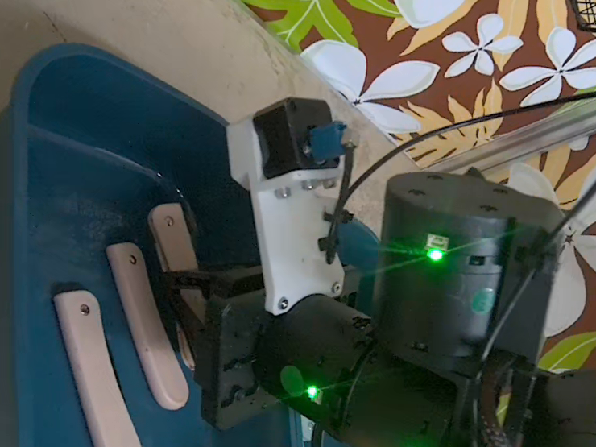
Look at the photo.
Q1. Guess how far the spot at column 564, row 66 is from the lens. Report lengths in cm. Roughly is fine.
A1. 69 centimetres

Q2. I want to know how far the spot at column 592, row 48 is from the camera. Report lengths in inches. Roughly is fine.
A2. 26 inches

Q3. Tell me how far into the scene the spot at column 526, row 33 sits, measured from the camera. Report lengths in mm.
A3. 641 millimetres

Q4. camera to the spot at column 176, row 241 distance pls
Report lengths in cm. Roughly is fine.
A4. 38 centimetres

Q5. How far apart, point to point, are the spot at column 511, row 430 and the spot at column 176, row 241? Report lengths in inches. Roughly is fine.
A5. 10 inches

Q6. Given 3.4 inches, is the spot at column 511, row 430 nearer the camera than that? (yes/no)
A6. No

